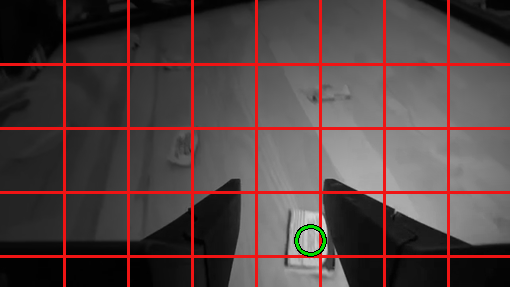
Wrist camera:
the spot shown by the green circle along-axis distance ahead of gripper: 7.0 centimetres.
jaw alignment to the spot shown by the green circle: 3.2 centimetres to the right, then 8.6 centimetres down.
